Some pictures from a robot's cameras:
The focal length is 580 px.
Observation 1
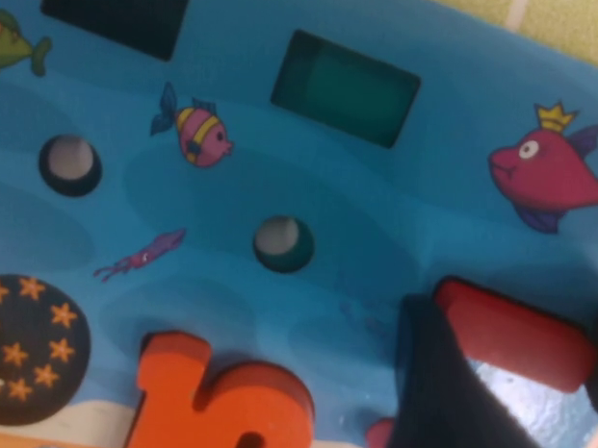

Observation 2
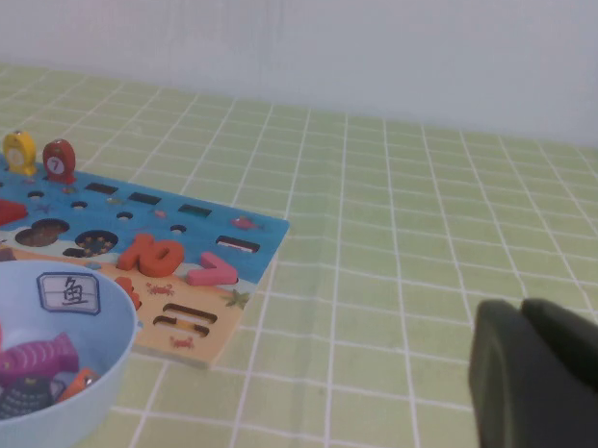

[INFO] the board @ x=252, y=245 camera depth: 452 mm
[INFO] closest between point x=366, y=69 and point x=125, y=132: point x=125, y=132
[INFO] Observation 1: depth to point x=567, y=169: 120 mm
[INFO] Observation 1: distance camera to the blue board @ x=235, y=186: 123 mm
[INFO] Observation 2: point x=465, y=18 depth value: 680 mm
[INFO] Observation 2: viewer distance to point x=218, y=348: 353 mm
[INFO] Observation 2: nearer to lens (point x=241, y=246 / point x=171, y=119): point x=241, y=246
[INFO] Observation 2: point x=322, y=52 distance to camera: 712 mm
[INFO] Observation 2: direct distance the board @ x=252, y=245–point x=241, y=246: 9 mm
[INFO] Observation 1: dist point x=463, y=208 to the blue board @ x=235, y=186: 48 mm
